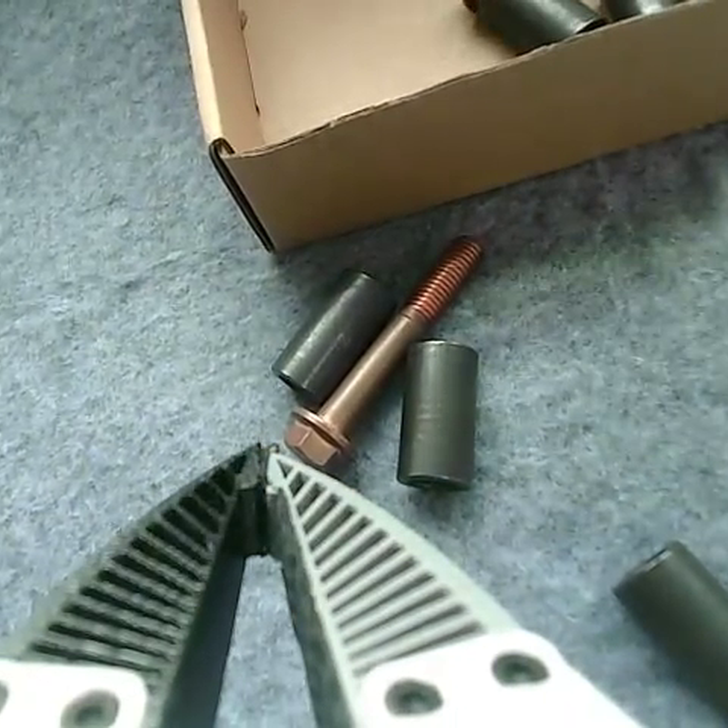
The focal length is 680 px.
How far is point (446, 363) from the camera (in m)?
0.165
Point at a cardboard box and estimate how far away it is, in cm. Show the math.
Position in the image: (308, 152)
Opposite edges: (203, 125), (704, 125)
Apparent size = 704 - 203 = 501 px
Real size ~ 13.1 cm
Depth = focal length * real size / apparent size = 680 * 13.1 / 501 = 17.8 cm
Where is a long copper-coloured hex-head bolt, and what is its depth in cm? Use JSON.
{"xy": [314, 436], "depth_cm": 16.7}
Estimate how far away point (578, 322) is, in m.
0.175
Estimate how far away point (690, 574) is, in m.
0.137
